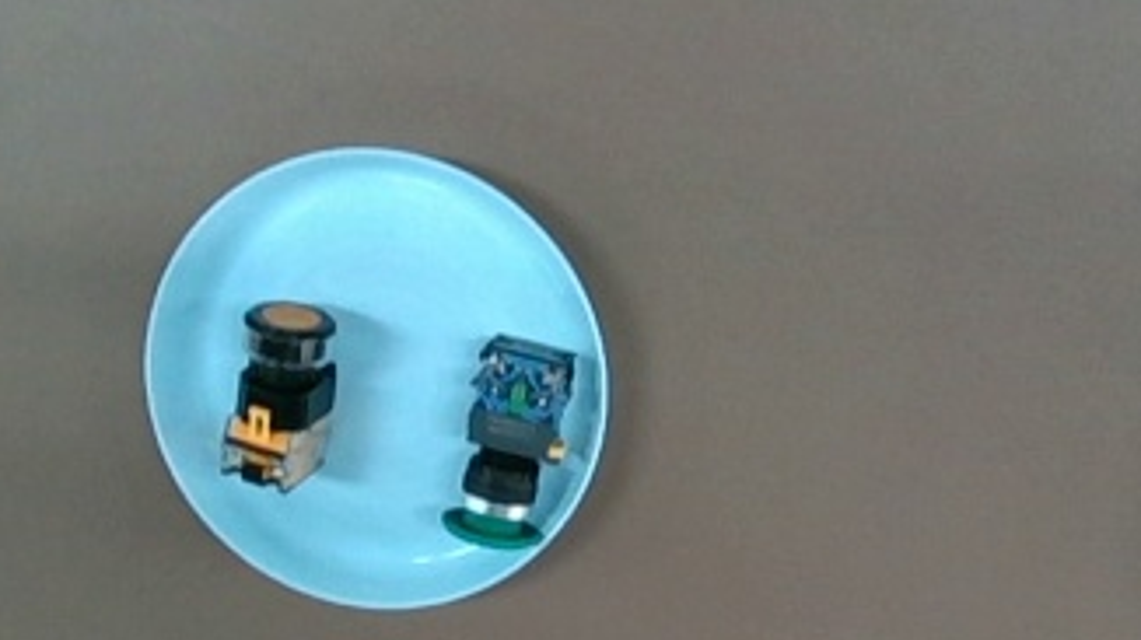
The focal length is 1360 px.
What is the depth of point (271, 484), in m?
0.526
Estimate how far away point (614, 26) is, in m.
0.515
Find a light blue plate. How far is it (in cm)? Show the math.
Pixel: (425, 264)
Edges: (148, 379), (607, 379)
Size in pixels = 607 - 148 = 459 px
Actual size: about 18.4 cm
Depth = focal length * actual size / size in pixels = 1360 * 18.4 / 459 = 54.5 cm
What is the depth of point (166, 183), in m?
0.543
